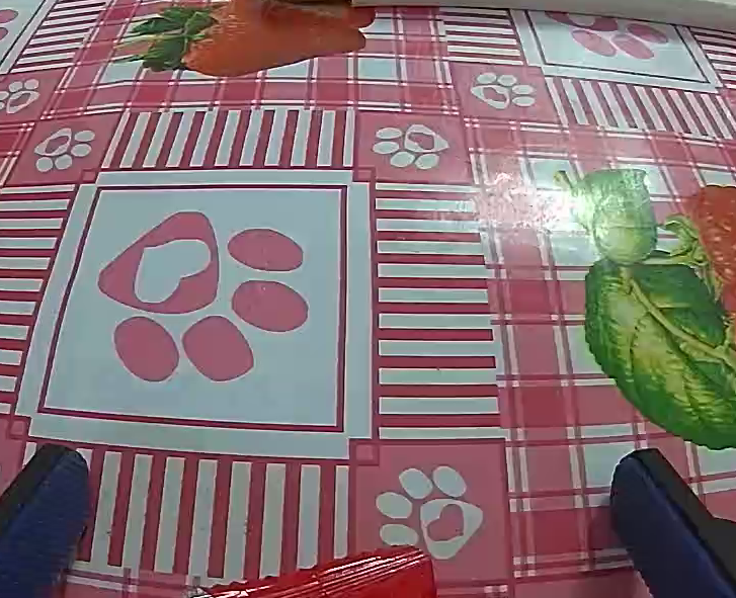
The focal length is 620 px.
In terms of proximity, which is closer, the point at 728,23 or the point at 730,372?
the point at 730,372

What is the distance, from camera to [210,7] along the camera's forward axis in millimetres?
199

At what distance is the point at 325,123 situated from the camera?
0.541 ft

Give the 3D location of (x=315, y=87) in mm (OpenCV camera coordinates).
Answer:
(-15, -61, 173)

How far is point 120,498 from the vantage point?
0.109 metres

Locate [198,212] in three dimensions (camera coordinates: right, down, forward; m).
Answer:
(-0.041, -0.021, 0.146)

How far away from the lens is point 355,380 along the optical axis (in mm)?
124

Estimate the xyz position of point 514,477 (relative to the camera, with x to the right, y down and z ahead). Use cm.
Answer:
(2.8, 3.4, 11.4)

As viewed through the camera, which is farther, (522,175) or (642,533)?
(522,175)

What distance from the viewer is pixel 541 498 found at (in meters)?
0.112

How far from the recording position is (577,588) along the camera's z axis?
4.02 inches

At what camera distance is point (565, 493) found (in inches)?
4.41

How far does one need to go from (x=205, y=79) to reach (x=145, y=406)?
0.104 metres

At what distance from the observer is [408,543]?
0.107m

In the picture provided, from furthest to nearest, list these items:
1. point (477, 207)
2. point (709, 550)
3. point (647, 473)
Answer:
1. point (477, 207)
2. point (647, 473)
3. point (709, 550)

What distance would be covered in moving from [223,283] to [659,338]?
0.324 feet

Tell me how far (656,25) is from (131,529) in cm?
23.6

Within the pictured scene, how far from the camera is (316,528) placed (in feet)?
0.355

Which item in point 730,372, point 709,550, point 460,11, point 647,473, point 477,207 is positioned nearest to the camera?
point 709,550

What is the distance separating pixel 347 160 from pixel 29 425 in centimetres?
9.9

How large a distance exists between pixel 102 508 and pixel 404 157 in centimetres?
11.0

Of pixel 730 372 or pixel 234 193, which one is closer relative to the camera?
pixel 730 372

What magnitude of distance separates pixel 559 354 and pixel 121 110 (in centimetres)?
13.6
